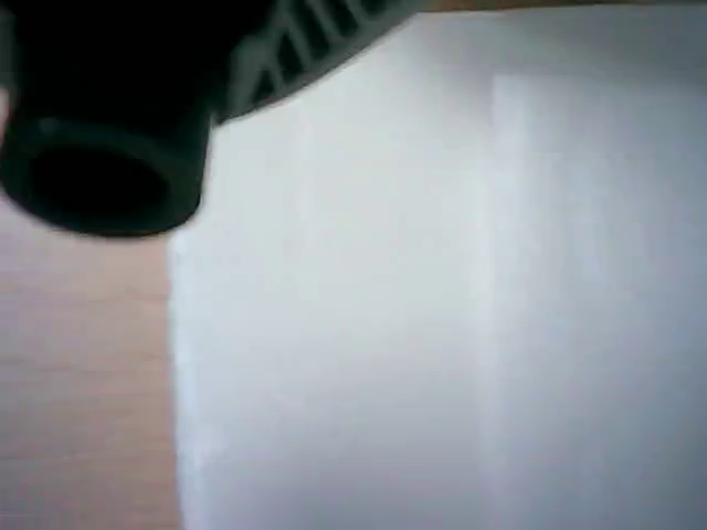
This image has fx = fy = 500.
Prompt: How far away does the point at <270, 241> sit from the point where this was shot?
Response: roughly 22.2 cm

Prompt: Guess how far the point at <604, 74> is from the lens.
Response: roughly 21.8 cm

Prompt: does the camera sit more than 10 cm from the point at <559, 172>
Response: yes

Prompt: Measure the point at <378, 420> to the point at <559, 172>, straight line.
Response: roughly 14.3 cm

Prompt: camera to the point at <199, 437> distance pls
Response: roughly 23.6 cm

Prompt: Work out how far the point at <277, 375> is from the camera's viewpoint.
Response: roughly 23.5 cm

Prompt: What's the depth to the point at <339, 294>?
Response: roughly 23.0 cm

